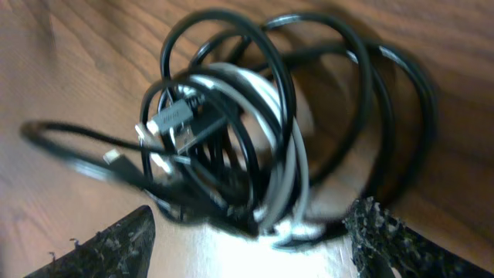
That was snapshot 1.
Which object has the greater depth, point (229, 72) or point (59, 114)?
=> Point (59, 114) is the farther one.
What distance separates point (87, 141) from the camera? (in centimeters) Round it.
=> I'd estimate 21 centimeters.
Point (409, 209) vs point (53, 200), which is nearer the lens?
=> The nearer one is point (409, 209).
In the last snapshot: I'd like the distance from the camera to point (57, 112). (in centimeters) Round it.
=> It's 23 centimeters away.
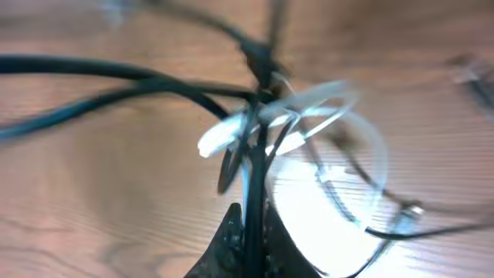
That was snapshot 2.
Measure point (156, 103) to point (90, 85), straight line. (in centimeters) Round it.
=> Roughly 13 centimeters in a straight line.
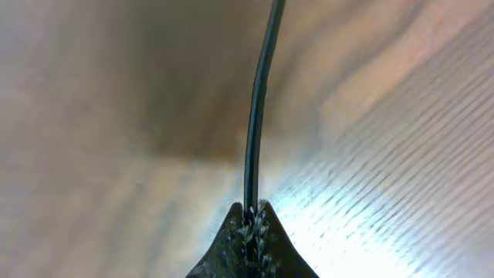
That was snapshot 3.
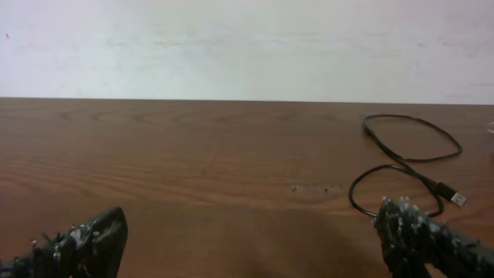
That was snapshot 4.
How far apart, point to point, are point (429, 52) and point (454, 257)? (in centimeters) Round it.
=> I'd say 61 centimeters.
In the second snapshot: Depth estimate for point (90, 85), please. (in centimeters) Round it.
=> I'd say 37 centimeters.
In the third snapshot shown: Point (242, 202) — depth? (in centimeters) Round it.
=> 13 centimeters.
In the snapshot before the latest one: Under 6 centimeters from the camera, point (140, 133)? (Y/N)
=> N
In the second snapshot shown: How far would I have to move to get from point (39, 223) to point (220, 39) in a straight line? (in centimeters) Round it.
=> It's about 46 centimeters.
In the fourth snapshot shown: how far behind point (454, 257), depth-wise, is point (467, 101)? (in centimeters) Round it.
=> Around 50 centimeters deeper.
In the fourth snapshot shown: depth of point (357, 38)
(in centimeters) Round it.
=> About 53 centimeters.
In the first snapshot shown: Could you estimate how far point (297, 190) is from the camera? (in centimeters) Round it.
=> The camera is 9 centimeters from point (297, 190).
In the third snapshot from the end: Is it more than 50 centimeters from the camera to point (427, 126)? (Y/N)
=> N
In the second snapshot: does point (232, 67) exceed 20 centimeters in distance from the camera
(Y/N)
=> Y
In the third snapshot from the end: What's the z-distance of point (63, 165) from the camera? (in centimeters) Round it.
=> Around 40 centimeters.
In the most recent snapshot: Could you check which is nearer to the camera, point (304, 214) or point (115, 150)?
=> Point (304, 214) is in front.
